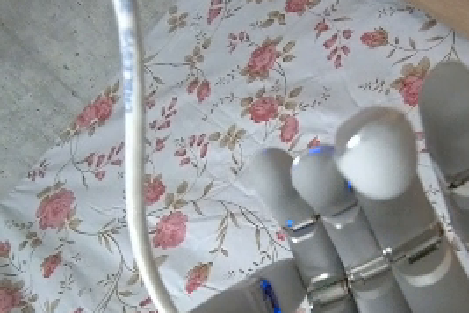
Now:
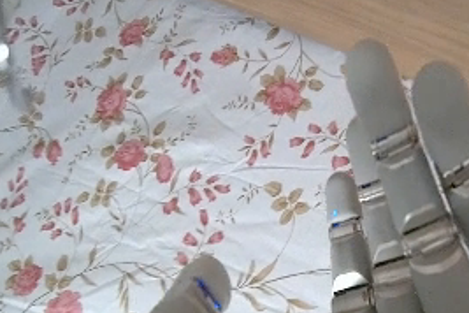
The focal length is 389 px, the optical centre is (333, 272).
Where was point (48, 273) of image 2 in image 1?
[169, 192]
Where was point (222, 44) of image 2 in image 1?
[375, 27]
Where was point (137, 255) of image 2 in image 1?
[243, 200]
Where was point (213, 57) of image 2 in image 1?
[363, 37]
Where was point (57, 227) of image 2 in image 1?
[187, 156]
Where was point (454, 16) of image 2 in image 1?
out of view
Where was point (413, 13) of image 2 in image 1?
out of view
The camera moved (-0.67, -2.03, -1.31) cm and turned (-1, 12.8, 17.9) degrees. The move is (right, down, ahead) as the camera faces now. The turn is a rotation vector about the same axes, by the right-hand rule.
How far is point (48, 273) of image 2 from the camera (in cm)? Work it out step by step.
Match in image 1: (169, 192)
Lens distortion: small, but non-square pixels can throw off triangulation
Depth ≈ 54.7 cm
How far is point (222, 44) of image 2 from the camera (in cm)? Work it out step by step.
Match in image 1: (375, 27)
Lens distortion: small, but non-square pixels can throw off triangulation
Depth ≈ 60.0 cm
